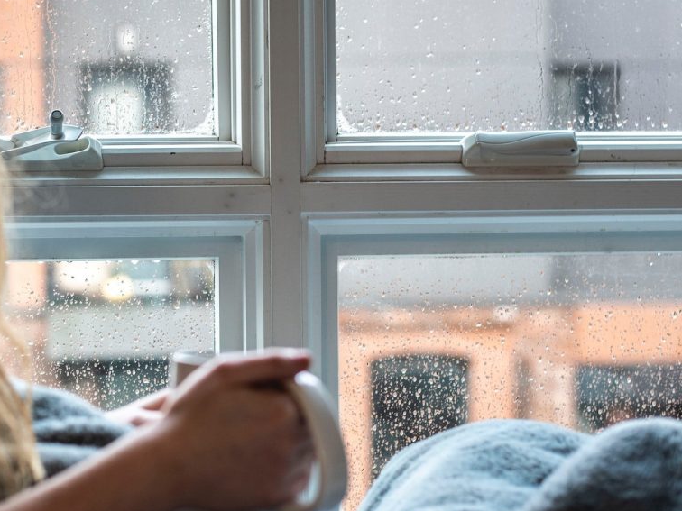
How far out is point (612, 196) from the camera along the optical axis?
1.17 metres

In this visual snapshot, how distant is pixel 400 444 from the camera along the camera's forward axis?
3.99 ft

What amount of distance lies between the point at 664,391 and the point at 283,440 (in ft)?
2.48

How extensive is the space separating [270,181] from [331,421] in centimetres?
52

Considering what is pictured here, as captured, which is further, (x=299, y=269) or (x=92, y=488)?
(x=299, y=269)

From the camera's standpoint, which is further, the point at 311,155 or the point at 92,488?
the point at 311,155

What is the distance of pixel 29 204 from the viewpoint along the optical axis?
3.62 ft

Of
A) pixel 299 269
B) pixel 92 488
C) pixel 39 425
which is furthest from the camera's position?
pixel 299 269

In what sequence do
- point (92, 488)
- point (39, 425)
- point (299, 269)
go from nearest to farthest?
point (92, 488) → point (39, 425) → point (299, 269)

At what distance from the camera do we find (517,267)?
48.0 inches

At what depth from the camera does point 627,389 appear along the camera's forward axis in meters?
1.24

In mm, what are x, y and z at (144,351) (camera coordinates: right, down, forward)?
(-236, 115, 1181)

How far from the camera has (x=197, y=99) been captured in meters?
1.19

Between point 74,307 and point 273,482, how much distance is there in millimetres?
599

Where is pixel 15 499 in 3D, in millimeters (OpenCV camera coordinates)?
(-202, 152, 606)

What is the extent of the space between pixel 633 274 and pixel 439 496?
20.9 inches

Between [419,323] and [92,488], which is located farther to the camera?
[419,323]

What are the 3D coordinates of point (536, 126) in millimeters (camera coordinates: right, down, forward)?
(238, -157, 1222)

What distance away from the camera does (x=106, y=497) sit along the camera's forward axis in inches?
23.7

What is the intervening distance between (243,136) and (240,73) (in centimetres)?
7

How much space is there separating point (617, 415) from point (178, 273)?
570 millimetres

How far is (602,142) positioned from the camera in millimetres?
1219

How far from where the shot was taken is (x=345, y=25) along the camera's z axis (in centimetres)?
119
